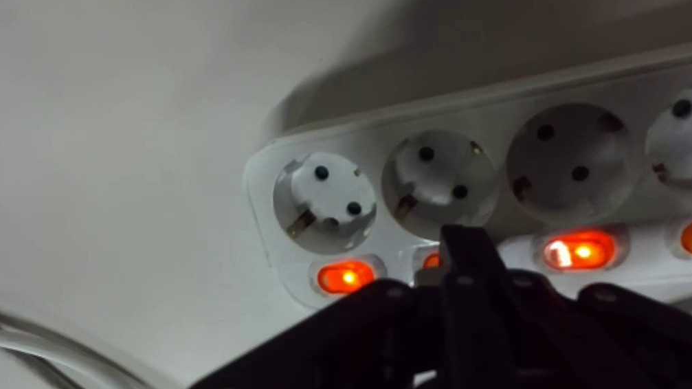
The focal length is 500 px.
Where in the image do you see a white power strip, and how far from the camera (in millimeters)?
(373, 139), 171 millimeters

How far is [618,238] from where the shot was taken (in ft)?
0.54

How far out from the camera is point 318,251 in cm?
19.1

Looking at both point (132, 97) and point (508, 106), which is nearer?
point (508, 106)

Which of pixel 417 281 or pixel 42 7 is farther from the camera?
pixel 42 7

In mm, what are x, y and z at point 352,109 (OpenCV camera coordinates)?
(3, -36, 214)

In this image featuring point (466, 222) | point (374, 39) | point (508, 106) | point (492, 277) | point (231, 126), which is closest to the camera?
point (492, 277)

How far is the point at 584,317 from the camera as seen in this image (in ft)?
0.33

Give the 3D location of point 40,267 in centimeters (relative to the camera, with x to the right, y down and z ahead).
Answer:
(-15.9, 3.8, 27.3)

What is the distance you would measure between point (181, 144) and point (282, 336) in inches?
6.05

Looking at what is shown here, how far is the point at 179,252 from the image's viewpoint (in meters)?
0.25

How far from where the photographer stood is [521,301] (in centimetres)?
11.7

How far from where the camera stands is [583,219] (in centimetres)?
16.6

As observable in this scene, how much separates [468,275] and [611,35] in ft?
0.39

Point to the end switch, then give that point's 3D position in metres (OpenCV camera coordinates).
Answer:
(346, 276), at (0.000, 0.031, 0.192)

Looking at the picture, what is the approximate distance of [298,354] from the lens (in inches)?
3.84

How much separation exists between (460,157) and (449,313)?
85 mm

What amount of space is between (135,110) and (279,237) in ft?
0.32

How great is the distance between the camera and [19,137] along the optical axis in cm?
25.1
